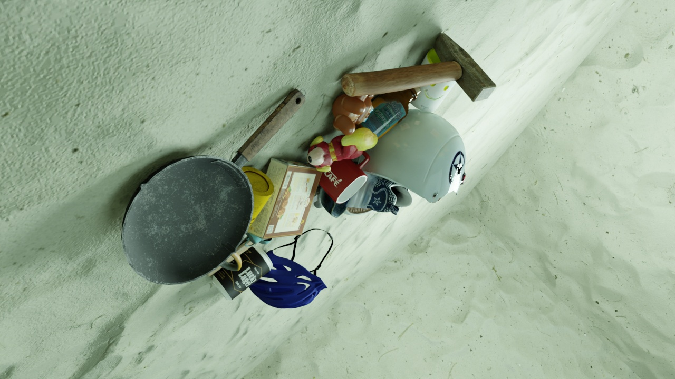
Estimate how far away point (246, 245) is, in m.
1.084
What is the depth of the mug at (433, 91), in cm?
101.1
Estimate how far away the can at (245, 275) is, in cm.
111.5
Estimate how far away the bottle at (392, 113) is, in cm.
97.6
